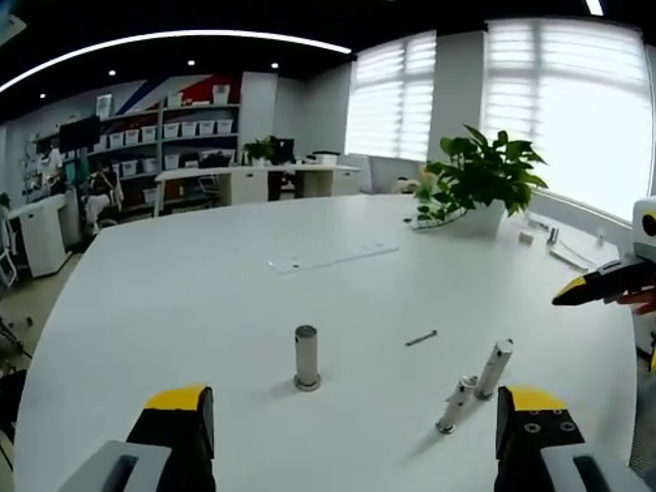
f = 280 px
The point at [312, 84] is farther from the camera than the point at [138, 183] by 0.8 meters.
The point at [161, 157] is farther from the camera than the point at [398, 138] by 0.8 meters.
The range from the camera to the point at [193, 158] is 4.4 meters.
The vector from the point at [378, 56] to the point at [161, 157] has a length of 3.9 meters.
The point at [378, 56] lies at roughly 3.3 meters from the camera.
